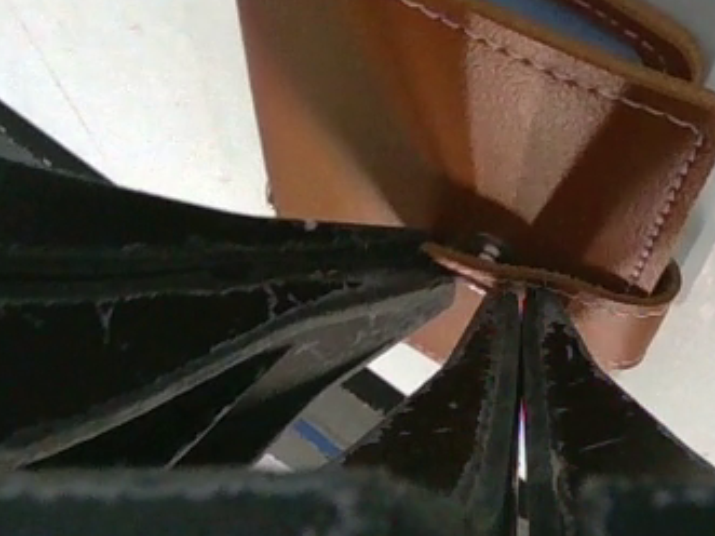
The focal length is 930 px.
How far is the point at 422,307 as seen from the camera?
0.156 metres

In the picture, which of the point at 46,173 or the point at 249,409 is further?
the point at 249,409

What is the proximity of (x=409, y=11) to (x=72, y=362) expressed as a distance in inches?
2.28

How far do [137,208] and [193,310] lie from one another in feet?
0.050

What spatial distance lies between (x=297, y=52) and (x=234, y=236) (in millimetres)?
31

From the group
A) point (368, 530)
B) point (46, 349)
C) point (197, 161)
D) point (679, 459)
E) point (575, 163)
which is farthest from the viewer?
point (197, 161)

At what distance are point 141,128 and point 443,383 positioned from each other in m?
0.174

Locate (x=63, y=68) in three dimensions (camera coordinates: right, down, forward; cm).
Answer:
(-7.7, -5.4, 26.1)

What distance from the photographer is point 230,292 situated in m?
0.124

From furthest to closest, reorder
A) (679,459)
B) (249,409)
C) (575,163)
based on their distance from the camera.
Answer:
1. (249,409)
2. (575,163)
3. (679,459)

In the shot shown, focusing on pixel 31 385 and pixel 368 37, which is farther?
pixel 368 37

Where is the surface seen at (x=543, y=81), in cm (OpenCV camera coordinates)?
(2.4, -2.4, 11.6)

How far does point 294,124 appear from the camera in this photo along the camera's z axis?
6.28 inches

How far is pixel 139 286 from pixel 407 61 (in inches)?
1.79

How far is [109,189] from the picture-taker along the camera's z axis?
0.122 metres

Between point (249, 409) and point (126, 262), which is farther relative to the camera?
point (249, 409)

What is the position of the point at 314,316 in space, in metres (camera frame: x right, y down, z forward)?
(-0.005, 0.006, 0.132)

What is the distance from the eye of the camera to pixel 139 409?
10.8cm

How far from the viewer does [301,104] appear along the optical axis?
15.4 centimetres

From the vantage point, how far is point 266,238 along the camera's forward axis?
0.439 feet

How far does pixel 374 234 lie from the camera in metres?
0.148

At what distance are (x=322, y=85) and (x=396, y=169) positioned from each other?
0.057ft

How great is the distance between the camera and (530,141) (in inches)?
4.96
